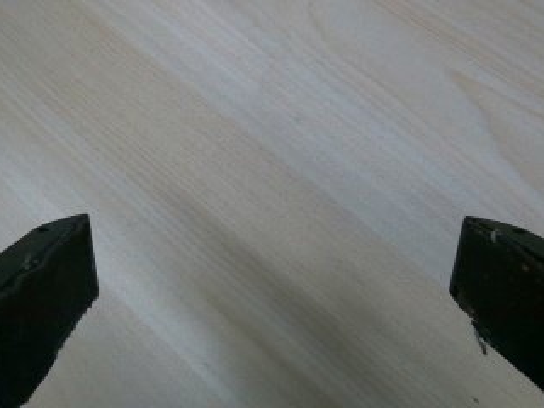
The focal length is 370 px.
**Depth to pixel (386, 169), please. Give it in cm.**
14.5 cm.

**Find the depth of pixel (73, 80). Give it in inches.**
6.1 in.

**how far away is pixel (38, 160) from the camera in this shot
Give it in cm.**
14.8 cm.

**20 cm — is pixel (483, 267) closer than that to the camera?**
Yes.

